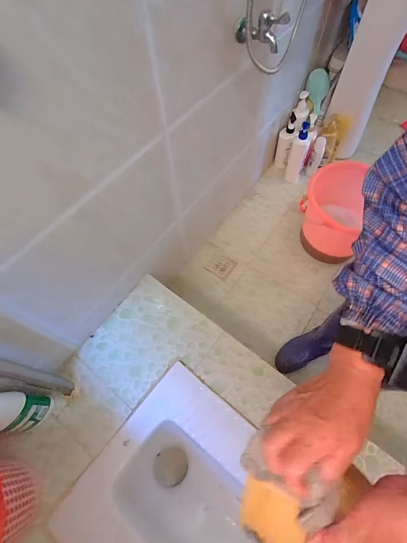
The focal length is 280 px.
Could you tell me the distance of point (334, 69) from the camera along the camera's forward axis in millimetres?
959

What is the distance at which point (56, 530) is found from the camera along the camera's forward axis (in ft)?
2.072

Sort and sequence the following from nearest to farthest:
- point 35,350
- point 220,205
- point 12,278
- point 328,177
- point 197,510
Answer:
point 12,278, point 35,350, point 197,510, point 328,177, point 220,205

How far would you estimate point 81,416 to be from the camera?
71.9cm

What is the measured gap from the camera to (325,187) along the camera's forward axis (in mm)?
904

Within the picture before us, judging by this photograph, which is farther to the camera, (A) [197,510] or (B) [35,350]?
(A) [197,510]

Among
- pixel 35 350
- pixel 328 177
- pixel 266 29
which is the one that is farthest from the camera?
pixel 328 177

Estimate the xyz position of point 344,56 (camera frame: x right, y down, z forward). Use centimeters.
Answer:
(51.0, -77.7, 98.0)

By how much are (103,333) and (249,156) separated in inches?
28.45

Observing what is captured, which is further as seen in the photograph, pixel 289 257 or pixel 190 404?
pixel 289 257

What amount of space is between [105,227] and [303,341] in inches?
26.16

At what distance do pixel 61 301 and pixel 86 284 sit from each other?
65mm

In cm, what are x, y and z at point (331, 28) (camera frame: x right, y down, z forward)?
(44.8, -85.1, 95.2)

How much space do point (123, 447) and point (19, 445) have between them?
0.794 feet

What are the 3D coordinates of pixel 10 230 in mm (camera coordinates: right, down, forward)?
(-280, -60, 432)

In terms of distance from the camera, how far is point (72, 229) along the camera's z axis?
533mm

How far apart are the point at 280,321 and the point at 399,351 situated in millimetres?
693

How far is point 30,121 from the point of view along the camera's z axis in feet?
1.305

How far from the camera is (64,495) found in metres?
0.651

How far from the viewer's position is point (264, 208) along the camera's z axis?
114.1 cm

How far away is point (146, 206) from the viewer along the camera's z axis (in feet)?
2.283

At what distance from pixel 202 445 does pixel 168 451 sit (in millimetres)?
191
